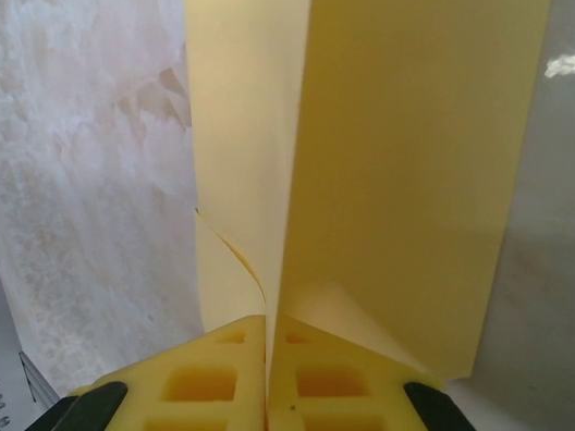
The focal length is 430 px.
[INFO] gripper approach offset of the paper plane at (407, 126): 0.6 centimetres
[INFO] gripper aim correction toward the paper plane at (407, 126): Right: 2.6 centimetres, then up: 4.6 centimetres
